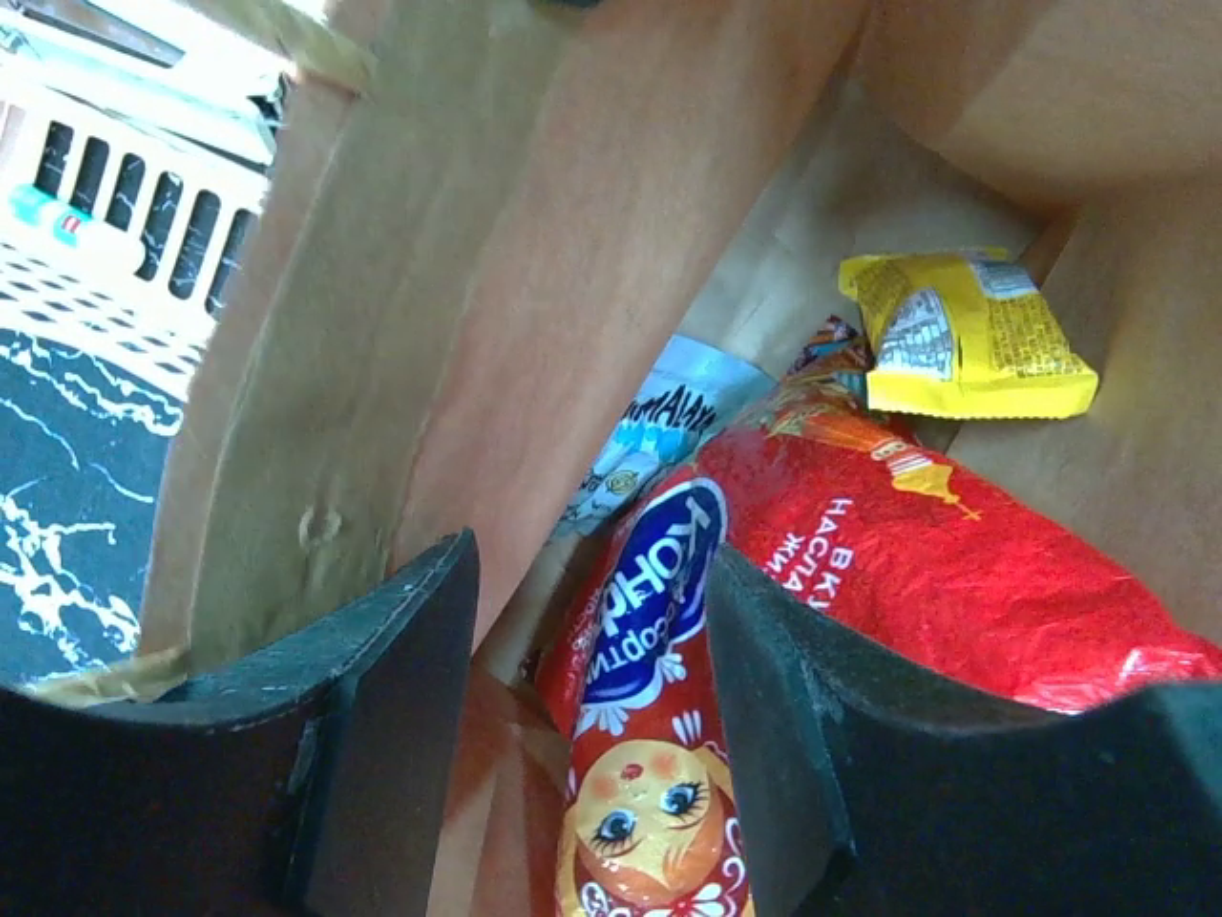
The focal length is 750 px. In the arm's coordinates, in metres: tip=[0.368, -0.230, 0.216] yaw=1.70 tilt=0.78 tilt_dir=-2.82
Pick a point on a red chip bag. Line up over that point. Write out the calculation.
Red chip bag: at (884, 535)
Where the gripper would land: (671, 462)
Error right in the picture ≈ 0.063 m
Error up in the picture ≈ -0.001 m
Picture right, in the arm's axes = (cos(yaw), sin(yaw)) = (cos(1.70), sin(1.70)) = (-0.129, 0.992)
Picture up, in the arm's axes = (-sin(yaw), cos(yaw)) = (-0.992, -0.129)
Move = error right × picture right + error up × picture up = 0.063 × (-0.129, 0.992) + (-0.001) × (-0.992, -0.129) = (-0.007, 0.063) m
Target = tip + move = (0.368, -0.230) + (-0.007, 0.063) = (0.361, -0.167) m
Distance to move = √((-0.007)² + 0.063²) = 0.063 m
Lined up to begin with (within 0.02 m)? 0.063 ≥ 0.02, so no
